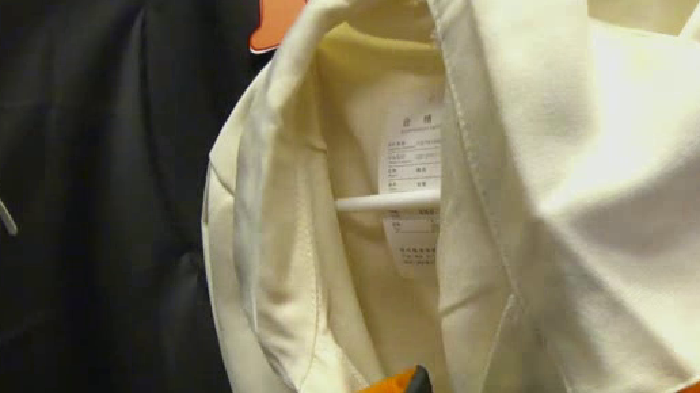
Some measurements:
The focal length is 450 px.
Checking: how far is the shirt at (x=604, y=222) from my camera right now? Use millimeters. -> ~79 mm
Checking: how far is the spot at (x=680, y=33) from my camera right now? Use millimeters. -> ~88 mm
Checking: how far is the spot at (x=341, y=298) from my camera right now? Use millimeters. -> ~192 mm
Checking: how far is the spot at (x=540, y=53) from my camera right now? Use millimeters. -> ~96 mm
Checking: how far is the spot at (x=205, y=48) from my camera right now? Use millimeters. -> ~961 mm
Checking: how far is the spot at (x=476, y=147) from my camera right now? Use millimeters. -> ~109 mm
